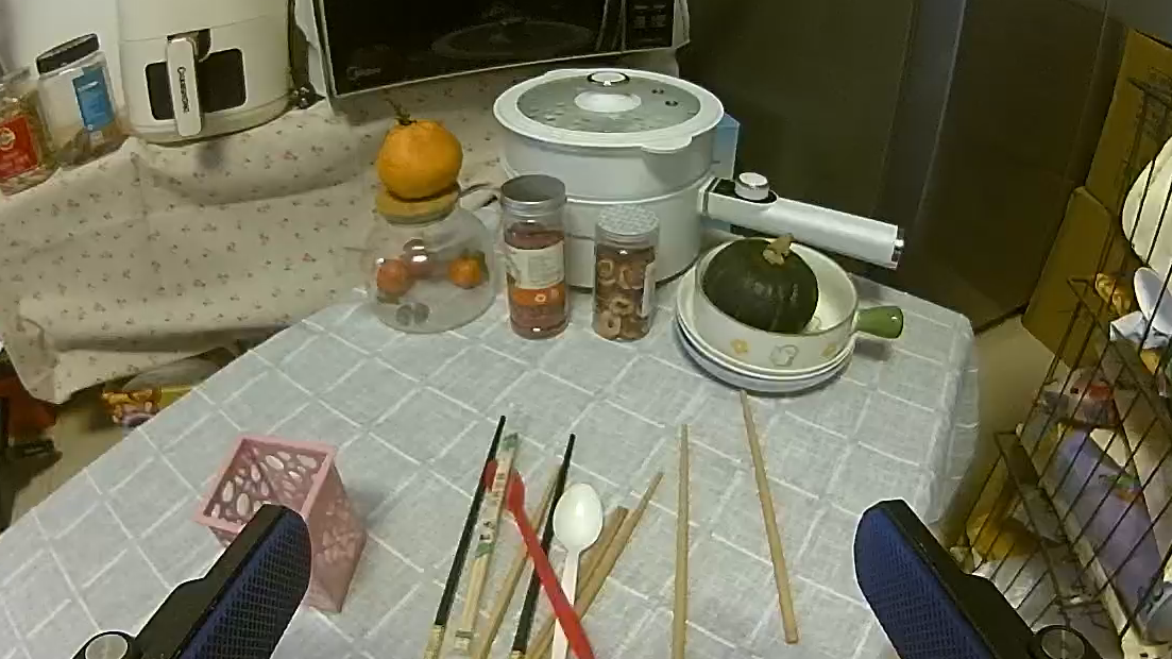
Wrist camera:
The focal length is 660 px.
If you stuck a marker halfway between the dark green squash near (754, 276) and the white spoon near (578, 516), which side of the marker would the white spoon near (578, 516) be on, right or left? left
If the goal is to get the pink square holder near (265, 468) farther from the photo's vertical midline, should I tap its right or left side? right
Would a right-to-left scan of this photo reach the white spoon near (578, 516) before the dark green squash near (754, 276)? no
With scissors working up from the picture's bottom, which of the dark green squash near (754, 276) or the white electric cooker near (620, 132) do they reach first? the dark green squash
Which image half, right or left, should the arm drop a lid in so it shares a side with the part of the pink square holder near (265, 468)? left
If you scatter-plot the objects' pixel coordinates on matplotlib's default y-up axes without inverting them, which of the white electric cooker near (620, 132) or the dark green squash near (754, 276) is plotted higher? the dark green squash
